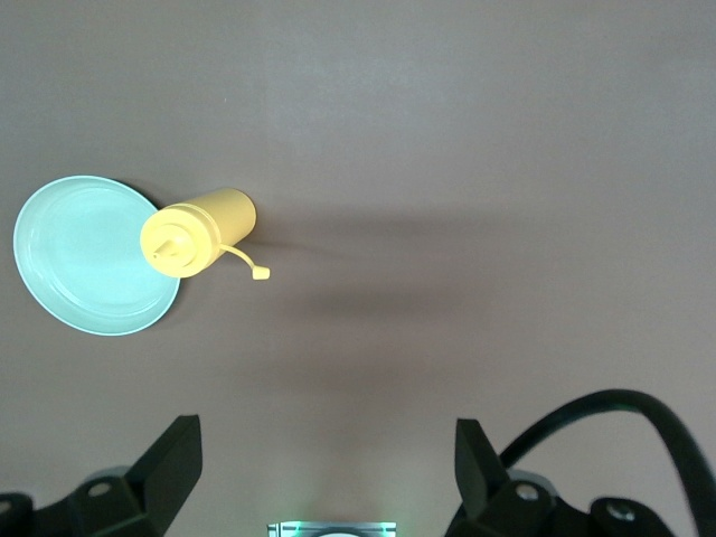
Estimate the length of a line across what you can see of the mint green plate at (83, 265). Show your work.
Actual size: about 19.6 cm
Opposite edges: (68, 178), (117, 334)
Apparent size = sqrt((117 - 68)^2 + (334 - 178)^2) = 164 px
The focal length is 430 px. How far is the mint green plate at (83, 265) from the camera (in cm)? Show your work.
Depth = focal length * actual size / apparent size = 430 * 19.6 / 164 = 51.4 cm
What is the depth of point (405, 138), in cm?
50.0
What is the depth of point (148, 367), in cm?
58.5
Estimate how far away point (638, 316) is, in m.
0.562
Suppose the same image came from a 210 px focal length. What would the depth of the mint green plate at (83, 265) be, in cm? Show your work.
Depth = focal length * actual size / apparent size = 210 * 19.6 / 164 = 25.1 cm
